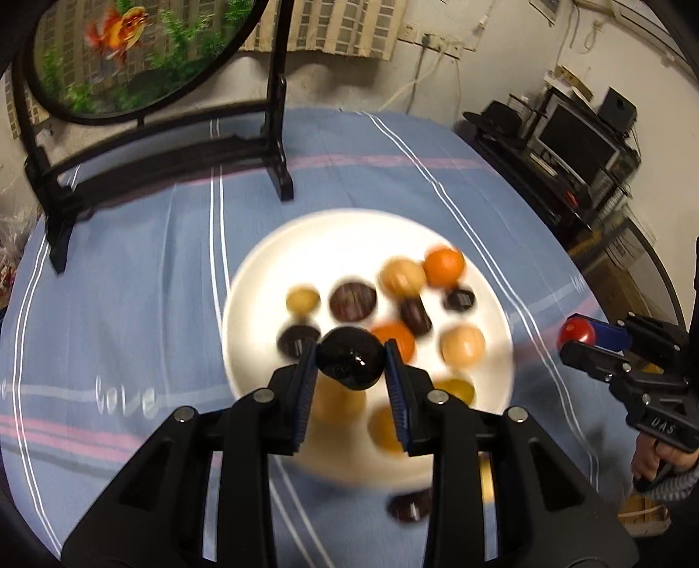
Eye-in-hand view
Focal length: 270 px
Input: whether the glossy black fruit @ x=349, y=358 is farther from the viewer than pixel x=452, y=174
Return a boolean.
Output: false
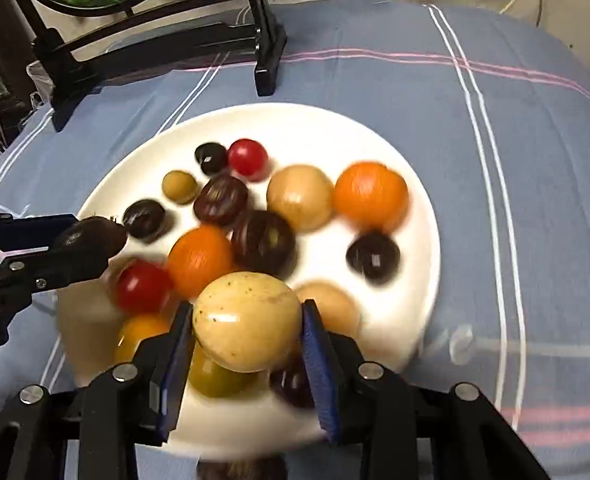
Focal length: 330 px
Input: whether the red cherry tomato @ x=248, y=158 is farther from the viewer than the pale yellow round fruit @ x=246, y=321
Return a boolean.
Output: true
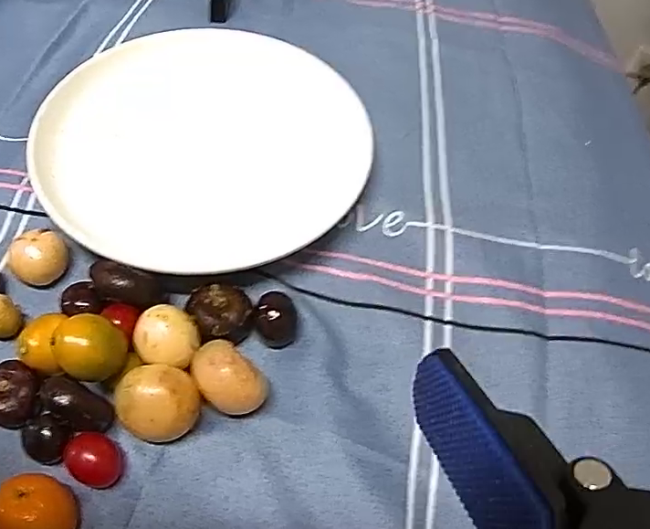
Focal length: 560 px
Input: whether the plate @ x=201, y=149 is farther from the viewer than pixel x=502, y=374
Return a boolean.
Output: true
